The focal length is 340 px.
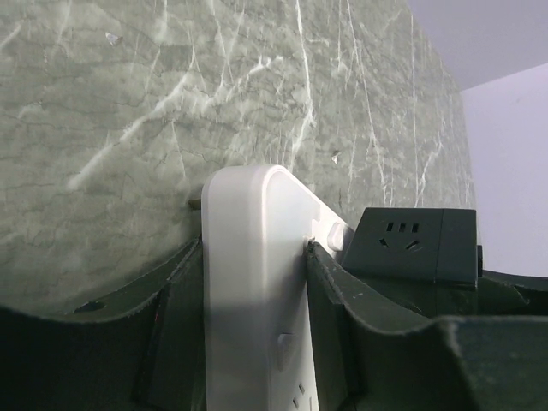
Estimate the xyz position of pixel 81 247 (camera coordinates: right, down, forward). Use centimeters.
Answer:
(-6.9, 1.4, 12.0)

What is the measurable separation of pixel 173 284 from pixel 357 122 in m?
0.26

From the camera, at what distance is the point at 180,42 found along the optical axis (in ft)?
0.55

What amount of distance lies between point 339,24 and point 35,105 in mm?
279

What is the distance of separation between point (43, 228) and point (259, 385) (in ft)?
0.31

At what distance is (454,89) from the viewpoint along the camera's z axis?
0.70 m

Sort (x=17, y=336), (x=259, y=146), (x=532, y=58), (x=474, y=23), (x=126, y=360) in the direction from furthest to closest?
(x=532, y=58)
(x=474, y=23)
(x=259, y=146)
(x=126, y=360)
(x=17, y=336)

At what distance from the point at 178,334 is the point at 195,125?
0.349 feet

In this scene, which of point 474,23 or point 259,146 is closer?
point 259,146

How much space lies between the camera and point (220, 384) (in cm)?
12.4

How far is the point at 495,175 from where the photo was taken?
0.72 m

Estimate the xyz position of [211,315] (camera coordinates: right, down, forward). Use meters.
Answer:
(-0.023, 0.040, 0.125)

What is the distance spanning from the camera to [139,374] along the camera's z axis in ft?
0.23

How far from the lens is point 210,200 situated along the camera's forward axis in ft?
0.42

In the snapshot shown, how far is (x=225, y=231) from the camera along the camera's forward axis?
0.12m

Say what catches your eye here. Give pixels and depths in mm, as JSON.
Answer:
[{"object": "strip", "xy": [253, 274], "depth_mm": 121}]

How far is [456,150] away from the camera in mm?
638

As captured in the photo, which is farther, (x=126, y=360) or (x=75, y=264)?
(x=75, y=264)
